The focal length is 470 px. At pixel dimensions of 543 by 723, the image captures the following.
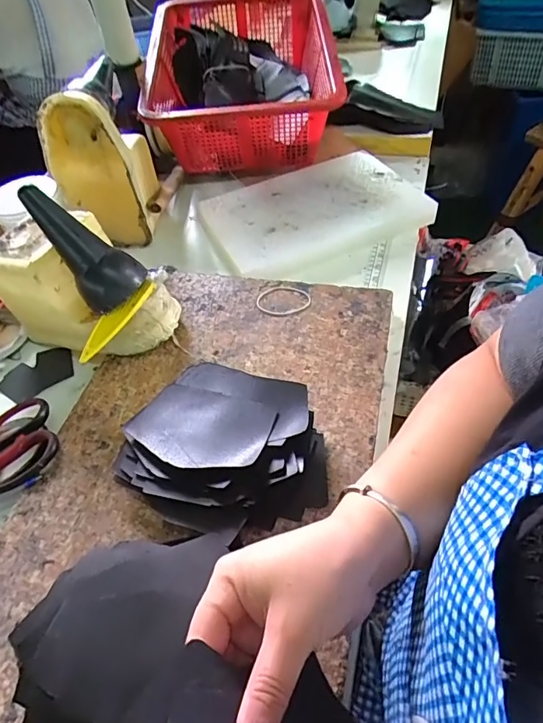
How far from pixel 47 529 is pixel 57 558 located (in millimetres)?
28

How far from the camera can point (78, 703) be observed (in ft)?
0.915

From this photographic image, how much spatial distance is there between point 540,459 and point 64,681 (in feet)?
0.969

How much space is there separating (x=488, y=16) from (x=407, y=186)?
44.42 inches

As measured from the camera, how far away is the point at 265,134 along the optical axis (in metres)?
0.689

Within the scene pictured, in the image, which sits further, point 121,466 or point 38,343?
point 38,343

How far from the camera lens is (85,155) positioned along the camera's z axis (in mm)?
597

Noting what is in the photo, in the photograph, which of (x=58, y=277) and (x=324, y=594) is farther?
(x=58, y=277)

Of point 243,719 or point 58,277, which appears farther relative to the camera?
point 58,277

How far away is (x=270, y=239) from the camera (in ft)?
2.066

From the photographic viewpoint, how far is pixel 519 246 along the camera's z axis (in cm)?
97.6

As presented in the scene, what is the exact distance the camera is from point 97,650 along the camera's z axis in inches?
11.34

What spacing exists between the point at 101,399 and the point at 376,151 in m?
0.612

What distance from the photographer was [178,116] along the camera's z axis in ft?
2.063

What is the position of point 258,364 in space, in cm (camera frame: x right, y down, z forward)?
(-1.3, 0.4, 49.2)

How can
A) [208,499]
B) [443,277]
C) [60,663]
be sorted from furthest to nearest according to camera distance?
[443,277] > [208,499] > [60,663]

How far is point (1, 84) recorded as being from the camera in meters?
1.184

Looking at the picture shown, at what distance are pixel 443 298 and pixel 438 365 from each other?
13.5 centimetres

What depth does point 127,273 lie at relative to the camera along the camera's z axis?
1.569 feet

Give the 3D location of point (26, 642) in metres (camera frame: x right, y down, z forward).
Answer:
(-0.155, 0.178, 0.298)

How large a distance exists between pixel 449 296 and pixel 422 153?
0.273m

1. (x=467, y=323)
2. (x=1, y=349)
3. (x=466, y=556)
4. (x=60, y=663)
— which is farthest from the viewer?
(x=467, y=323)

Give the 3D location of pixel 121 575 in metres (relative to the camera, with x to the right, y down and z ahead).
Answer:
(-0.101, 0.144, 0.318)
